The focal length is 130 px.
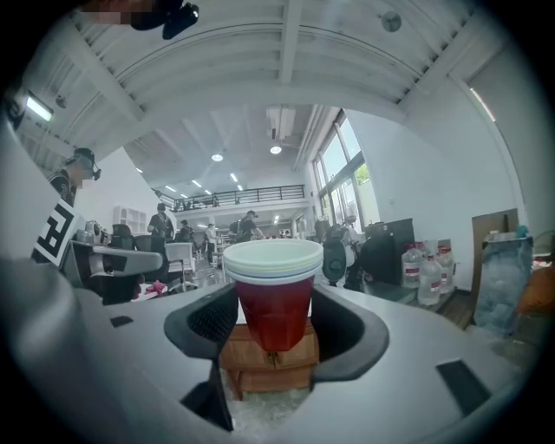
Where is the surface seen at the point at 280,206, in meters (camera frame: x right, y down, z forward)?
(0.166, -0.634, 6.632)

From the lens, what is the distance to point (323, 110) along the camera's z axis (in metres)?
3.427

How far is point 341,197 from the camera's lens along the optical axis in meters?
4.193

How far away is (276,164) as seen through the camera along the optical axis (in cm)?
716.6

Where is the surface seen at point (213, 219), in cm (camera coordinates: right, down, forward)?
(-330.7, 3.2, 642.5)

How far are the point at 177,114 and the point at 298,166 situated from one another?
6.250 m

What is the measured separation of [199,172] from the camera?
6762mm

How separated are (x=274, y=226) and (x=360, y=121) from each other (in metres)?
5.974

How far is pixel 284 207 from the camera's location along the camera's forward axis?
21.798 ft

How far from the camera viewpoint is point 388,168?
1.935 metres

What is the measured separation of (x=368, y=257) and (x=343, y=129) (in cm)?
383.8

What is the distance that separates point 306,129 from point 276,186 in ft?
10.438

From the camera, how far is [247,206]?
258.95 inches

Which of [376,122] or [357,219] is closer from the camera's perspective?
[376,122]

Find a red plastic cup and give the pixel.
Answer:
[274,303]

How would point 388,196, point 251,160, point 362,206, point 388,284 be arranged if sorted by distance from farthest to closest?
point 251,160
point 362,206
point 388,196
point 388,284

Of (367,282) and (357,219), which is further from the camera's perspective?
(357,219)

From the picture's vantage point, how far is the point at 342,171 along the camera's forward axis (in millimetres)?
3696
